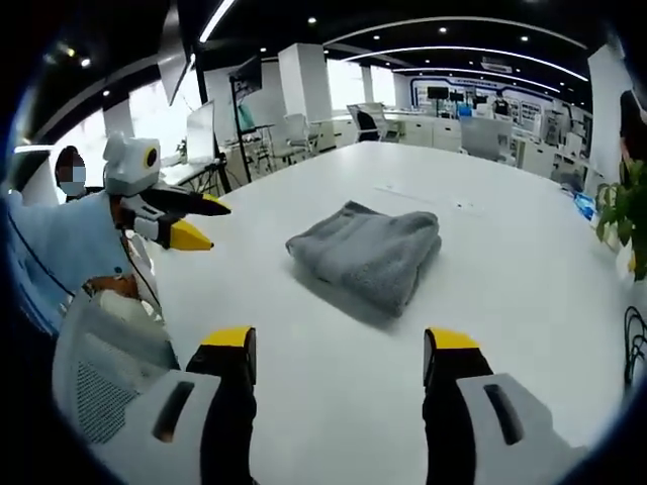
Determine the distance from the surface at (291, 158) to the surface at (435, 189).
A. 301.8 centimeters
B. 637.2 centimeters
A
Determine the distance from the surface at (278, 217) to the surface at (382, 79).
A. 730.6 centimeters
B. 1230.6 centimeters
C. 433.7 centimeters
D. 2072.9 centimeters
A
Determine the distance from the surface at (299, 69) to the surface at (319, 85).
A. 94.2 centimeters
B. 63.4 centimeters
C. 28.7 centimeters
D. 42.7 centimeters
B
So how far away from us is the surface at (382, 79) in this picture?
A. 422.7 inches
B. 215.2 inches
B
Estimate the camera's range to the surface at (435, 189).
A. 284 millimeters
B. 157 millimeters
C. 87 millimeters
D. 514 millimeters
D
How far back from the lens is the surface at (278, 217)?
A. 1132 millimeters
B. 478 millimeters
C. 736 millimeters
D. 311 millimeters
B
